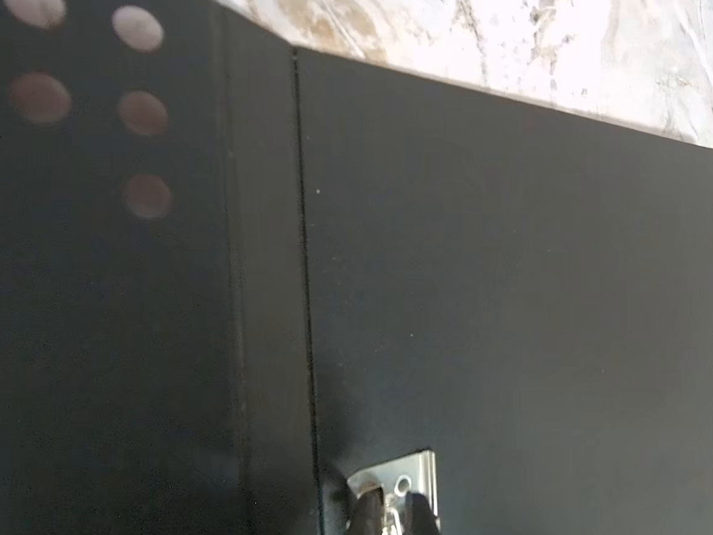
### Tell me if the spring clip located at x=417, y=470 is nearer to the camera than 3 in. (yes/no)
no

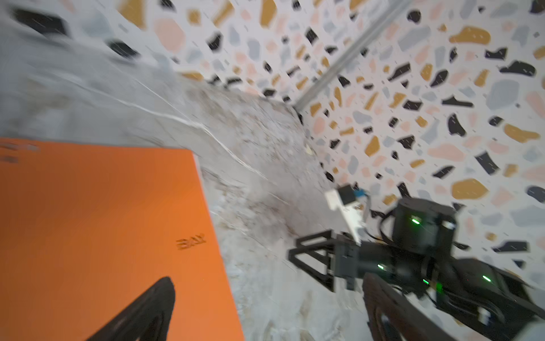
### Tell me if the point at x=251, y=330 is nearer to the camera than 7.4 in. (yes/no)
no

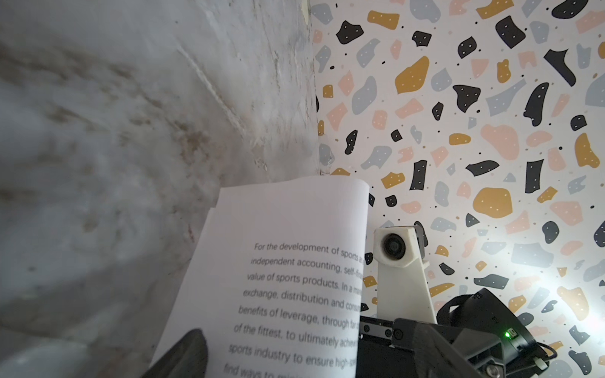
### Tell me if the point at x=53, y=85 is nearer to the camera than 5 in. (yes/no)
yes

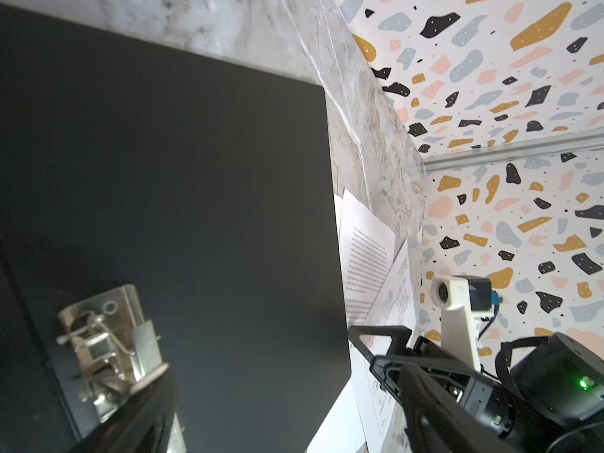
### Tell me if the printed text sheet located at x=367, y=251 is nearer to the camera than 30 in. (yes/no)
yes

